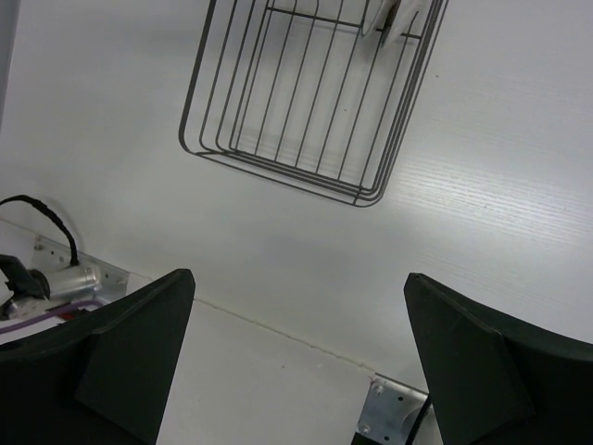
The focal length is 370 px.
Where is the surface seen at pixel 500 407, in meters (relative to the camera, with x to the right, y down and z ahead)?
(0.043, 0.039, 0.079)

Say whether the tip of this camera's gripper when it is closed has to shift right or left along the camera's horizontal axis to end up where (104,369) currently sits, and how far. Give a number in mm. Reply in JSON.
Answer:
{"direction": "left", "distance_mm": 43}

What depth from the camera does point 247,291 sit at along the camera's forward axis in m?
0.538

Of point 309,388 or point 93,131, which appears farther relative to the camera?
point 93,131

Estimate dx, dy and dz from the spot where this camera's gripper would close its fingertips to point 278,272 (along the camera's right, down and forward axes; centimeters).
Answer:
(-3.3, 4.3, 37.3)

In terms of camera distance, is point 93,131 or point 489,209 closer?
point 489,209

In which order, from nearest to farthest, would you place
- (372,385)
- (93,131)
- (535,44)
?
1. (535,44)
2. (372,385)
3. (93,131)

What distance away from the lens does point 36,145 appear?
629 millimetres

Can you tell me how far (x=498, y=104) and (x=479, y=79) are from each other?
3.7 cm

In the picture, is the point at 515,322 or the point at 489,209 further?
the point at 489,209

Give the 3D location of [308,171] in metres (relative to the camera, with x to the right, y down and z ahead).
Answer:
(0.007, -0.077, 0.501)

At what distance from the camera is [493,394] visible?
8.2 centimetres

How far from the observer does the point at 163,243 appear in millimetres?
573

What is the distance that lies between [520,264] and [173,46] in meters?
0.564

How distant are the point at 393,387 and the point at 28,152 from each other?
71.5 cm

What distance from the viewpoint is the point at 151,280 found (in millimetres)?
583

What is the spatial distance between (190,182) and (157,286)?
45.7 centimetres

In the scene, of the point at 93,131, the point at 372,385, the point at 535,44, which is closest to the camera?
the point at 535,44

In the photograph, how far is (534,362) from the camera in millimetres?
67

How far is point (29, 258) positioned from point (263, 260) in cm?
45.2

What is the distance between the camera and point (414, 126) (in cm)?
45.9

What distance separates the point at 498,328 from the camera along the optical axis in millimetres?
86

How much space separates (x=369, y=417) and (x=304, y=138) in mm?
378

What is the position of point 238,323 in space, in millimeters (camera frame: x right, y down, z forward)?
(-96, 143, 544)

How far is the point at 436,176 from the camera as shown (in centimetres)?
45.6

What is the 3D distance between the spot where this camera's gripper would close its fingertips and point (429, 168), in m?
0.361

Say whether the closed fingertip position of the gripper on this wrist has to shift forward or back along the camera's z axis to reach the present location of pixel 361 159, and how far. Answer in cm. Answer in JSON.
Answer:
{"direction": "forward", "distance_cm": 33.1}
